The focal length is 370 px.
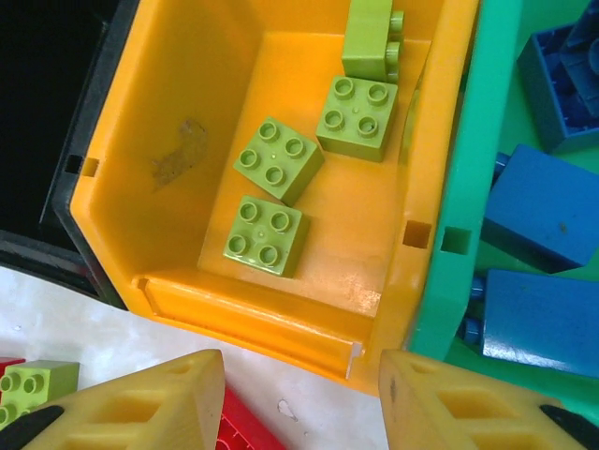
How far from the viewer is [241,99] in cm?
20.4

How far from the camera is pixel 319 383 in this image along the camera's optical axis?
0.175 meters

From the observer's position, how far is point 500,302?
0.423 feet

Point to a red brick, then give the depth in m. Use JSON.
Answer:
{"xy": [245, 426], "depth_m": 0.164}

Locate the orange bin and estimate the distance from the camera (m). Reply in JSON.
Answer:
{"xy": [168, 112], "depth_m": 0.155}

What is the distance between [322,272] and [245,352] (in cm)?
5.7

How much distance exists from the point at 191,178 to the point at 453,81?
12.4 cm

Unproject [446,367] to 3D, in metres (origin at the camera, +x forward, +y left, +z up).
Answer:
(0.078, -0.032, -0.030)

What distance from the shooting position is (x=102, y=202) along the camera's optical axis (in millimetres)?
135

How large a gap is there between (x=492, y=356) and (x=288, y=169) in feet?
0.369

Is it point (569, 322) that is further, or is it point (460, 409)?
point (569, 322)

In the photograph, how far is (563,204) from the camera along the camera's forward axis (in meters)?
0.129

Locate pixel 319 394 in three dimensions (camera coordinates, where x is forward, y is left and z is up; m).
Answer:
(0.175, -0.010, -0.079)

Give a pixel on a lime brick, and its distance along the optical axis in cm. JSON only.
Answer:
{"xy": [34, 386], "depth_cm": 19.4}

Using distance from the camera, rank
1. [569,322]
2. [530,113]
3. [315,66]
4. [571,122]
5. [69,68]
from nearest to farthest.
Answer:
[569,322] → [571,122] → [530,113] → [315,66] → [69,68]

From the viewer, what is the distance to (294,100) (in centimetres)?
20.0

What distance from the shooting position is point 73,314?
219 mm

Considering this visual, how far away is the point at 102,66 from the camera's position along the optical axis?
5.52 inches

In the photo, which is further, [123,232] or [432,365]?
[123,232]

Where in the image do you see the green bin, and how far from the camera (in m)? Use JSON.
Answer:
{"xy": [468, 159], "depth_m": 0.097}

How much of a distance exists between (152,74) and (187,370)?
4.61 inches
